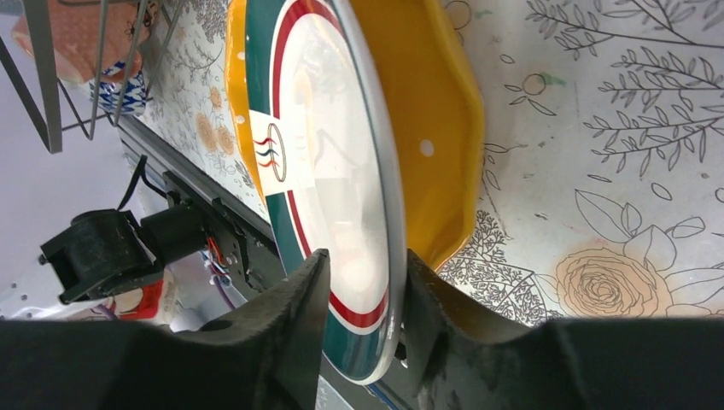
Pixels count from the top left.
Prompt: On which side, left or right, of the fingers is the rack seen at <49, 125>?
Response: left

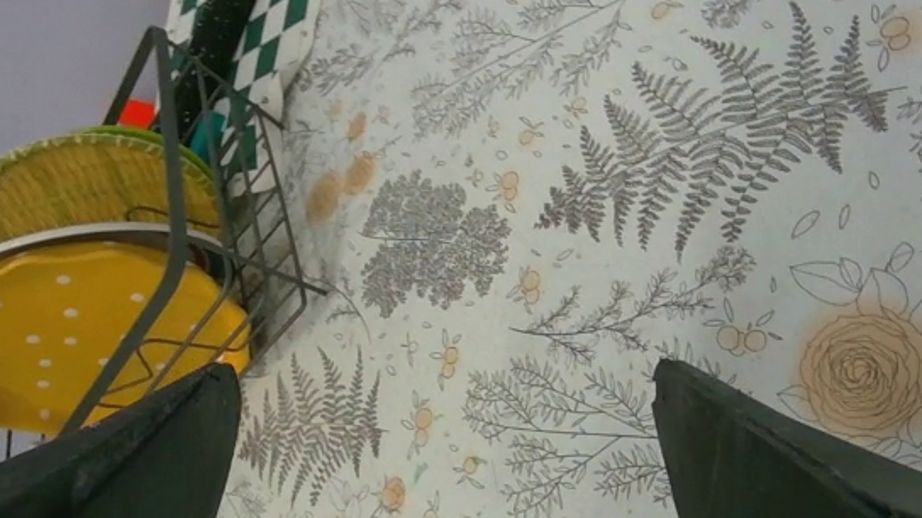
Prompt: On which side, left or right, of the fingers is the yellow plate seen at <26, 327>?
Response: left

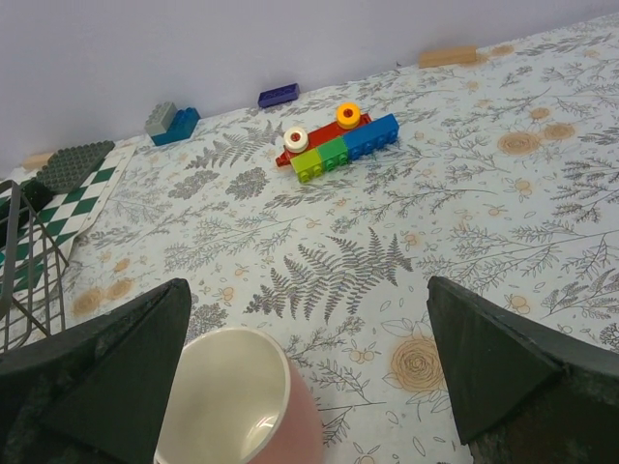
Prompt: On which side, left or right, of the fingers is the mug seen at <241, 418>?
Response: left

